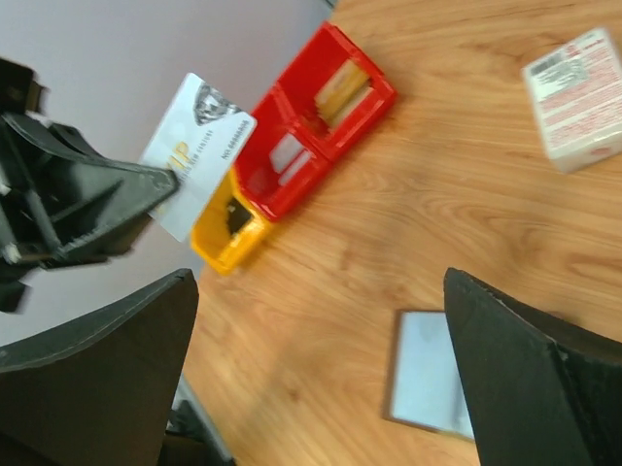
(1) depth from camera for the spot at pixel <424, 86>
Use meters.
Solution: 0.512 meters
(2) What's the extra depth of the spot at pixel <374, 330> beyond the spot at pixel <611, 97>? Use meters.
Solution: 0.118 meters
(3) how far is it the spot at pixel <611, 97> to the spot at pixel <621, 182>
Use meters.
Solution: 0.066 meters
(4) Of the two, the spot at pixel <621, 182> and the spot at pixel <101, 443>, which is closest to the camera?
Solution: The spot at pixel <101, 443>
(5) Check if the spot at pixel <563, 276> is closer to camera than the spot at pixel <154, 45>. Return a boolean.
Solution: True
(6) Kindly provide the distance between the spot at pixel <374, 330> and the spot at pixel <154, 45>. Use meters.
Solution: 0.558 meters
